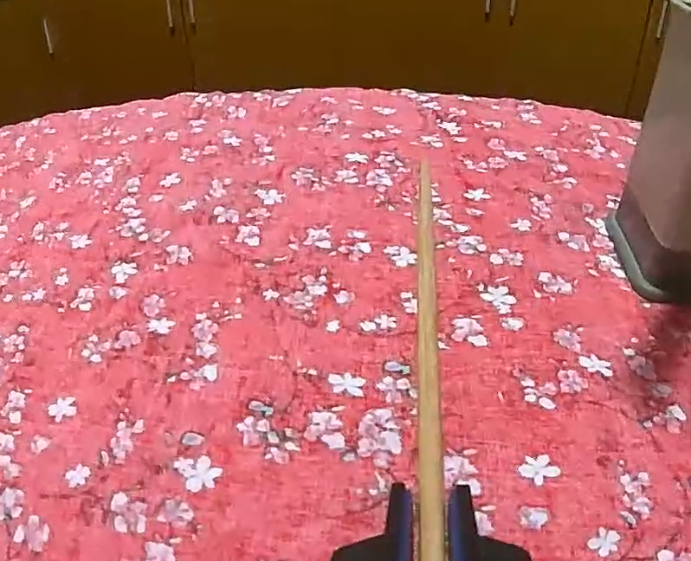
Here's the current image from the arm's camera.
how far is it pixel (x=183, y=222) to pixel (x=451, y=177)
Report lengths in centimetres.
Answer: About 11.8 cm apart.
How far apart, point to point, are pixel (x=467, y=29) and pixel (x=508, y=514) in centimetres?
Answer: I'd say 124.6 cm.
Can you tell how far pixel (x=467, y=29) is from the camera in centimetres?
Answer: That's 114.7 cm.
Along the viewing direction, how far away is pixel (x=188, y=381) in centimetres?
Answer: Around 15.4 cm.
